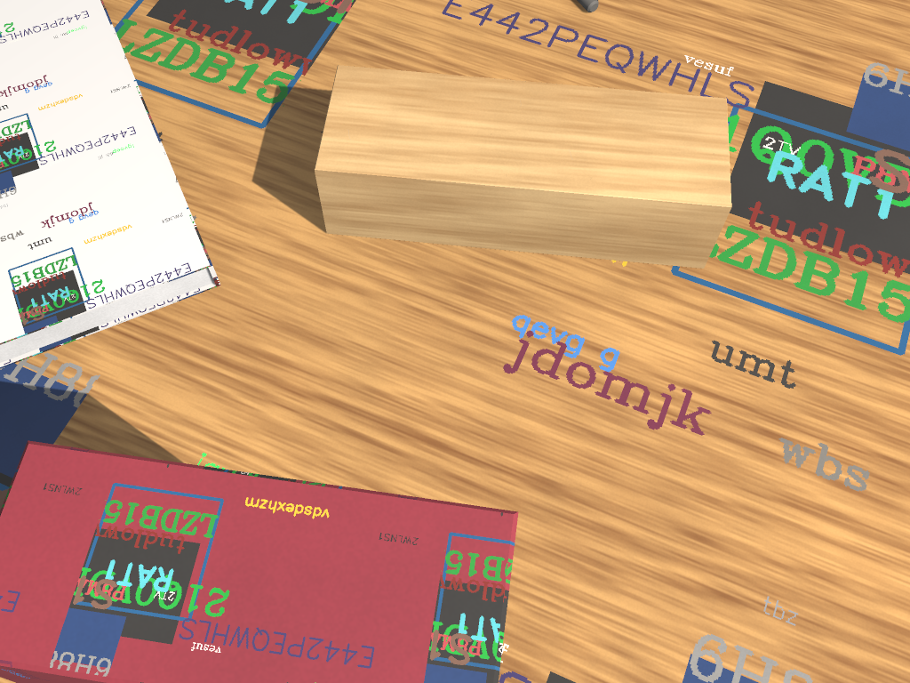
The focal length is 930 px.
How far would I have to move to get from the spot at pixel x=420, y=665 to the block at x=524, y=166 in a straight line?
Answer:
~260 mm
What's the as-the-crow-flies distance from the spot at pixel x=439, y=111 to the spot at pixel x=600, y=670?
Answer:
~228 mm
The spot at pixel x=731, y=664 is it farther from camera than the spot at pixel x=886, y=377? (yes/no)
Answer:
no
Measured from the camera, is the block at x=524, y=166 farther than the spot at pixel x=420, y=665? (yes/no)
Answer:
yes
